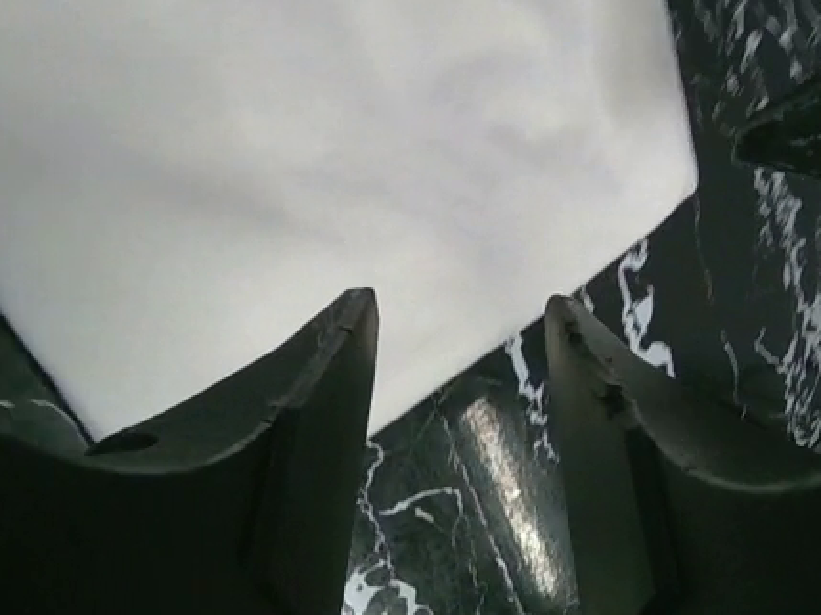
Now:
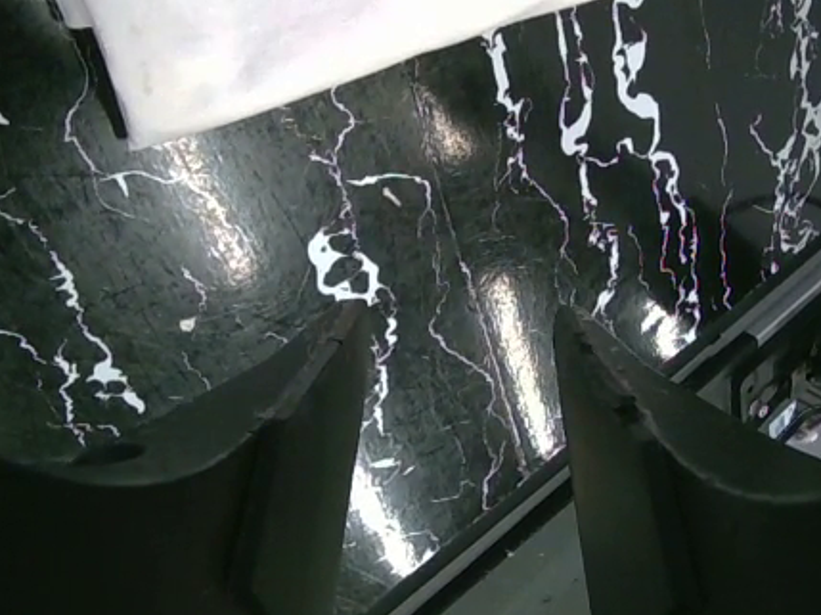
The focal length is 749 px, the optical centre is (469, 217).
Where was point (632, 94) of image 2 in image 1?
[645, 346]
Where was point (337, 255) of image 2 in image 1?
[374, 591]
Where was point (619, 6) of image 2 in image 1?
[624, 272]
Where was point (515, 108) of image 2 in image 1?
[536, 394]
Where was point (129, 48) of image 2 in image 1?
hidden
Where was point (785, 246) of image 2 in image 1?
[801, 441]
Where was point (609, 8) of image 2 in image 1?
[616, 276]
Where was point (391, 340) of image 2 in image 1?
out of view
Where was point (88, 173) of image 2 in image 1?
hidden
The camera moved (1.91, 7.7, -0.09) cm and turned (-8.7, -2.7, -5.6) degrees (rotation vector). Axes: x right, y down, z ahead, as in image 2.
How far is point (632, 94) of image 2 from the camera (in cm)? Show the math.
In image 1: (645, 346)
Lens distortion: small
With the camera's turn undone = (645, 346) rotated by (8.7, 2.7, 5.6) degrees = (672, 250)
Parallax in y = 250 - 94 = 156 px
Pixels from centre = 250 - 217 = 33 px
Depth = (focal length × move down - pixels from centre × move ahead) / parallax = (749 × 7.7 - 33 × (-0.09)) / 156 = (5767.3 - (-2.97)) / 156 = 5770.27 / 156 = 37.0 cm
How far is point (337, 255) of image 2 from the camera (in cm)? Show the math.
In image 1: (374, 591)
Lens distortion: small
With the camera's turn undone = (374, 591) rotated by (8.7, 2.7, 5.6) degrees = (386, 448)
Parallax in y = 448 - 255 = 193 px
Pixels from centre = 448 - 217 = 231 px
Depth = (focal length × move down - pixels from centre × move ahead) / parallax = (749 × 7.7 - 231 × (-0.09)) / 193 = (5767.3 - (-20.79)) / 193 = 5788.09 / 193 = 30.0 cm
